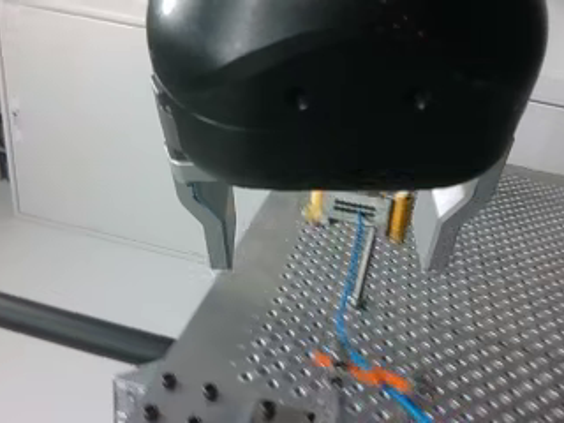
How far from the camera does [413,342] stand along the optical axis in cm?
45.6

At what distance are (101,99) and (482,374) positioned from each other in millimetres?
1405

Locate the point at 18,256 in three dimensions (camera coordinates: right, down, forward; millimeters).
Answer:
(-810, 139, 1656)

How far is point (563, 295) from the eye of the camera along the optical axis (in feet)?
1.836

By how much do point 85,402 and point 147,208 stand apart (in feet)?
2.144

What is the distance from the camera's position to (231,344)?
1.381 feet

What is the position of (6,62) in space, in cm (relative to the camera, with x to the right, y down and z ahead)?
(-80.7, -43.5, 158.9)

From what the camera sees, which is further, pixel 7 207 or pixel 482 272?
pixel 7 207

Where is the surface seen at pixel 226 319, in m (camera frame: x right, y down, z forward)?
(-0.047, 0.091, 0.448)

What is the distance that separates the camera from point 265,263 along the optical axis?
1.748 feet

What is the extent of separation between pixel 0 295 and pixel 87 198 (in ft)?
4.349

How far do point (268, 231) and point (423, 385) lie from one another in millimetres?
247

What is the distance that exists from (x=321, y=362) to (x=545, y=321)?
0.791 feet

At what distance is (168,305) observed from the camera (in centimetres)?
155.1

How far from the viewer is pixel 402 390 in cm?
40.2

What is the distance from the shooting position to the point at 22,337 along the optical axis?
4.507ft

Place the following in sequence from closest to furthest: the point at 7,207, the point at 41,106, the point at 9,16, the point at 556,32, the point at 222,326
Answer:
the point at 222,326 → the point at 556,32 → the point at 9,16 → the point at 41,106 → the point at 7,207

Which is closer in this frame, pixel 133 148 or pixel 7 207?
pixel 133 148

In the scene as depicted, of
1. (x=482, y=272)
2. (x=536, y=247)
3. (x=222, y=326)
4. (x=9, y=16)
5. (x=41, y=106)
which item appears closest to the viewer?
(x=222, y=326)

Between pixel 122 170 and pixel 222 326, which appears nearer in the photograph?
pixel 222 326

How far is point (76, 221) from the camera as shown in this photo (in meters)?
1.791

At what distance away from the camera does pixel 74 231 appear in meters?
1.819

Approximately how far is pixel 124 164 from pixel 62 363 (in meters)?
0.619
